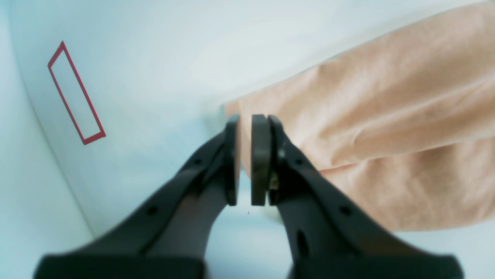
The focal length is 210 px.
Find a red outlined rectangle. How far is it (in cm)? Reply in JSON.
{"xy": [86, 140], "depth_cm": 39.1}
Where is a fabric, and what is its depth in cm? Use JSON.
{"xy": [385, 111], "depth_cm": 15.6}
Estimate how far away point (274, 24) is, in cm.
17.8
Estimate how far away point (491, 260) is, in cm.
15.1
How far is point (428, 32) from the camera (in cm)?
13.3
